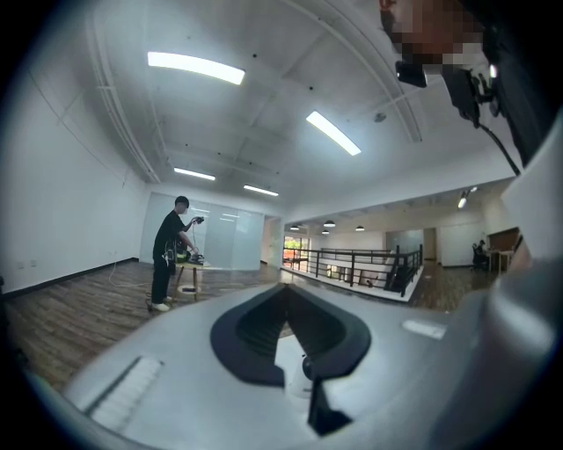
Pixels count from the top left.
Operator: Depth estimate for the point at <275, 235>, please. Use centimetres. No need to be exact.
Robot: 545 cm
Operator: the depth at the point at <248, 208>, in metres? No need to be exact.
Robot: 4.68 m
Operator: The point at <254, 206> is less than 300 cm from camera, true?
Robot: Nope
